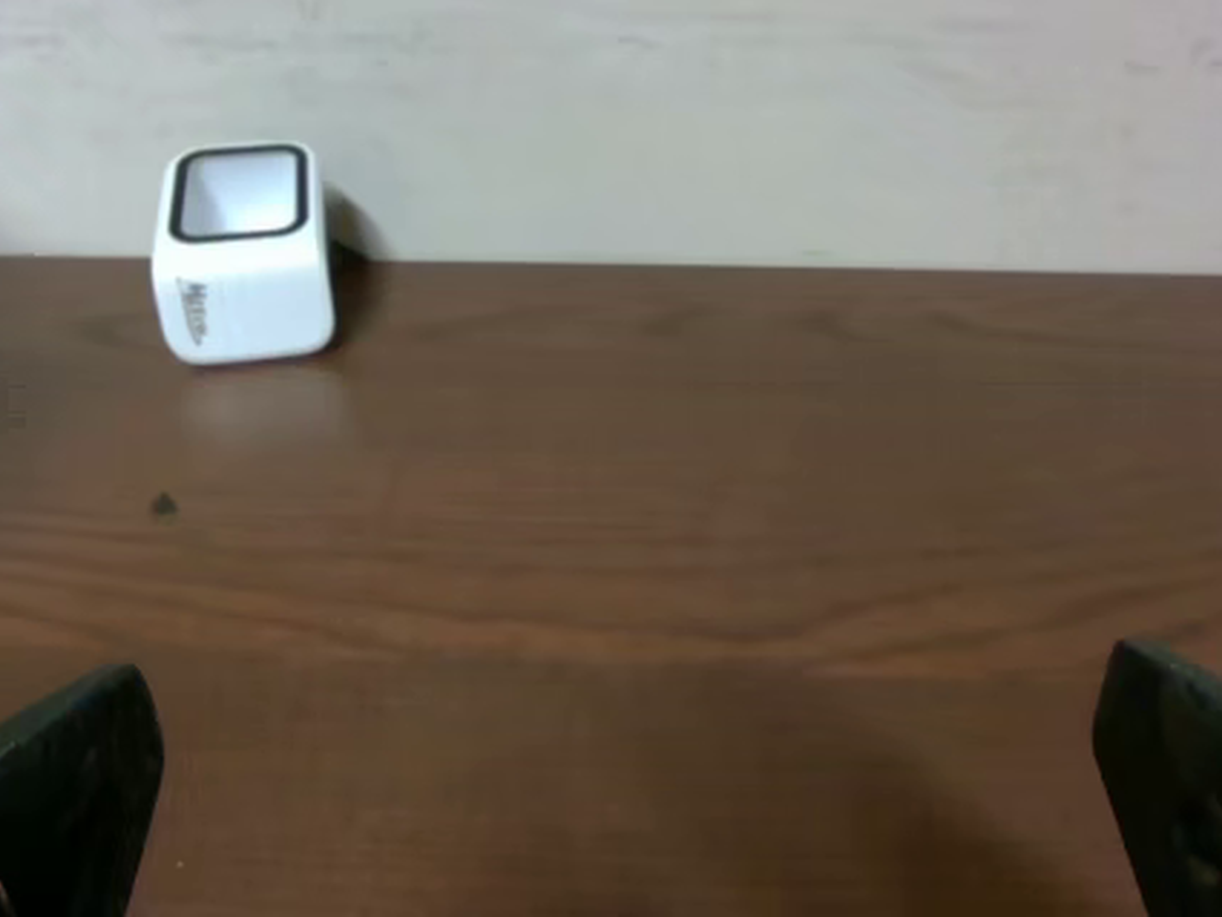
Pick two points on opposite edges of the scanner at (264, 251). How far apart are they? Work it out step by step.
Actual size ≈ 9.1 cm
Edges: (149, 260), (336, 246)
Apparent size = sqrt((336 - 149)^2 + (260 - 246)^2) = 188 px
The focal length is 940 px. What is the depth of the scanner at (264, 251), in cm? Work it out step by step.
Distance from the camera = focal length * actual size / apparent size = 940 * 9.1 / 188 = 45.5 cm
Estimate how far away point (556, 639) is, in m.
0.327
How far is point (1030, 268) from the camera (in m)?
0.579
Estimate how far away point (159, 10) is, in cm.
53.9
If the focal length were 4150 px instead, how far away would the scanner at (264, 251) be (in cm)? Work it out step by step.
Distance from the camera = focal length * actual size / apparent size = 4150 * 9.1 / 188 = 200.9 cm
